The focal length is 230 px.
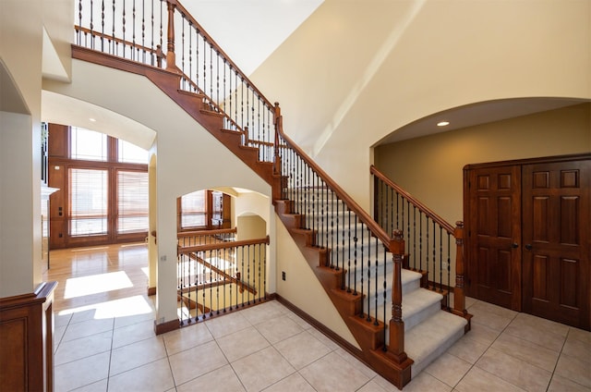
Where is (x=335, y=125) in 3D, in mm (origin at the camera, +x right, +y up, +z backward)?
(746, 1311, -4238)

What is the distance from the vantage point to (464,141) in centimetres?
382

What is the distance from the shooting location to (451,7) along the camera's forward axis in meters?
2.72

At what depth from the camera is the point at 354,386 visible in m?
1.92

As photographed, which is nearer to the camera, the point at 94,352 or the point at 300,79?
the point at 94,352

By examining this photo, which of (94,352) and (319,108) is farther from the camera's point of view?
(319,108)

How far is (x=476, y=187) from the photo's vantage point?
3594 millimetres

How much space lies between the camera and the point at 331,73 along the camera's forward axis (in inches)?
167

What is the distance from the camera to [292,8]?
442 cm

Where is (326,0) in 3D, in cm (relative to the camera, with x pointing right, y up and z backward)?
(57, 362, -423)

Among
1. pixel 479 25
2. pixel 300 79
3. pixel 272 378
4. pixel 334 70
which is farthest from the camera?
pixel 300 79

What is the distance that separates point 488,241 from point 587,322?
122cm

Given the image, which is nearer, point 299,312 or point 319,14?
point 299,312

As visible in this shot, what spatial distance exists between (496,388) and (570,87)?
2.70 meters

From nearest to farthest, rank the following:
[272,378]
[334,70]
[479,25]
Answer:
1. [272,378]
2. [479,25]
3. [334,70]

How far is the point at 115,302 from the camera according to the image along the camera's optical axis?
3.50m

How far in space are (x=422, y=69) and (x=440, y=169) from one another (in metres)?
1.87

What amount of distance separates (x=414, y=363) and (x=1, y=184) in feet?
10.6

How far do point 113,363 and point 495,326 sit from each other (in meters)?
4.26

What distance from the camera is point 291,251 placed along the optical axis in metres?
3.27

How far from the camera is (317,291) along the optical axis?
278 centimetres

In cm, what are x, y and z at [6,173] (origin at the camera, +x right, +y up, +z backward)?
(-171, 13, -135)

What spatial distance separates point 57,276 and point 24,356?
453 centimetres
